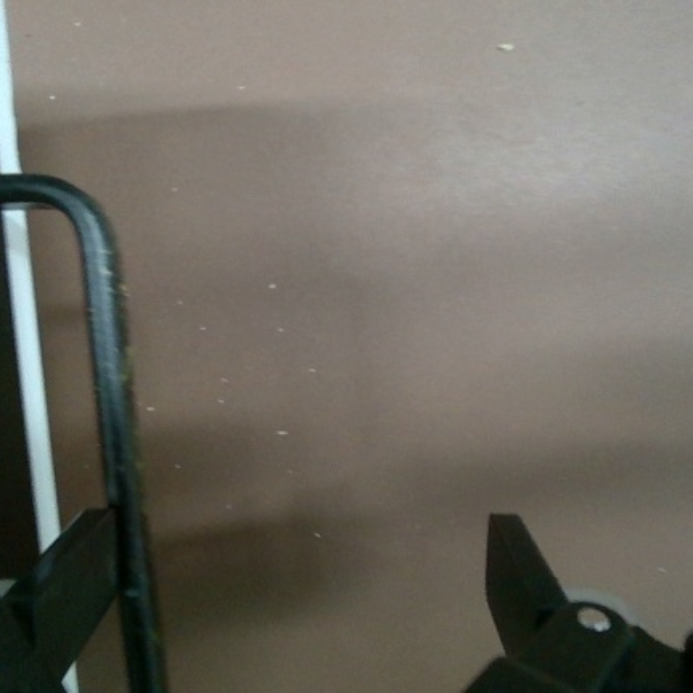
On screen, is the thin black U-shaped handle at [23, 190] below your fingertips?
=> no
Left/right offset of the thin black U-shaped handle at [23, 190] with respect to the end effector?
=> 7 centimeters to the left
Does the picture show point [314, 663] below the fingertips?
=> yes
